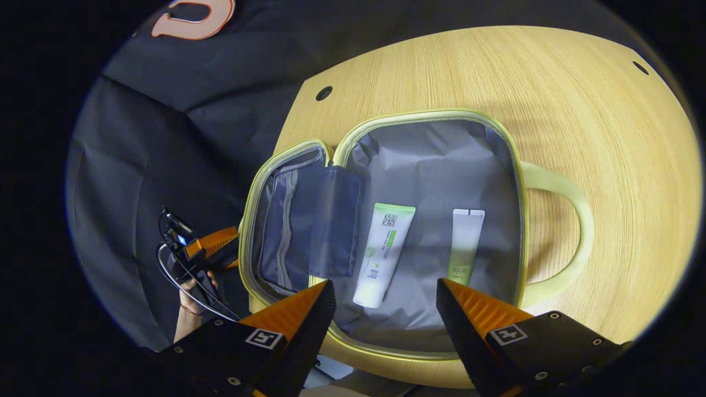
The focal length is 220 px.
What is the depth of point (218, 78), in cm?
44.2
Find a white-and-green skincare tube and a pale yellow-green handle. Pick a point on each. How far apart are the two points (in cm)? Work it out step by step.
White-and-green skincare tube: at (391, 215), depth ≈ 28.7 cm
Pale yellow-green handle: at (540, 178), depth ≈ 19.2 cm
Gap in the image plane ≈ 17.2 cm
Depth gap = 28.7 - 19.2 = 9.5 cm
Straight-line distance = √(gap in the image plane² + depth gap²) = √(17.2² + 9.5²) = 19.6 cm
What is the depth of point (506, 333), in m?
0.063
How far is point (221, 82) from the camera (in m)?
0.466
